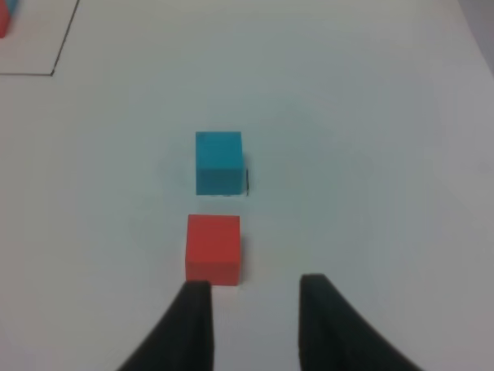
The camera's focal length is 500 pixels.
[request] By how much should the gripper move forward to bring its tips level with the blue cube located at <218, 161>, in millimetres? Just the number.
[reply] 291
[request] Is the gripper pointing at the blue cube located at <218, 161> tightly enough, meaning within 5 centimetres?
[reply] Nope.
